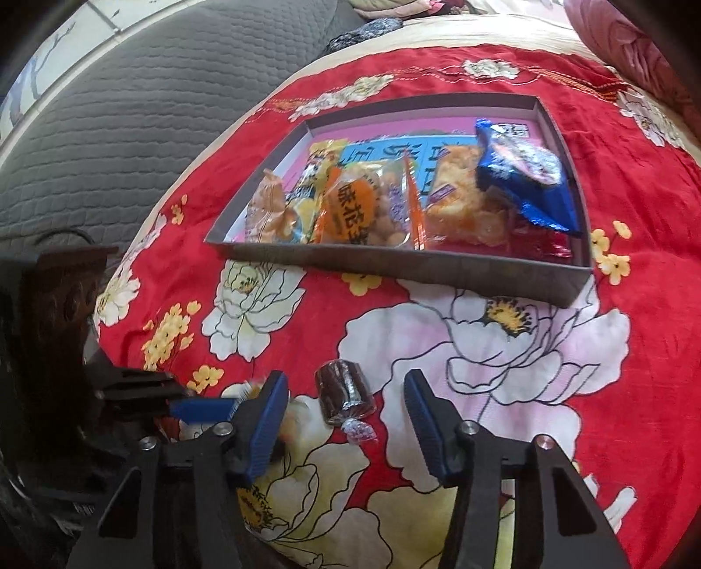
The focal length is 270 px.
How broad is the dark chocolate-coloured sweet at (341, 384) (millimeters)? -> 25
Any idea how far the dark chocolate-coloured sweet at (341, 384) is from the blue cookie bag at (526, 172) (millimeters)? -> 139
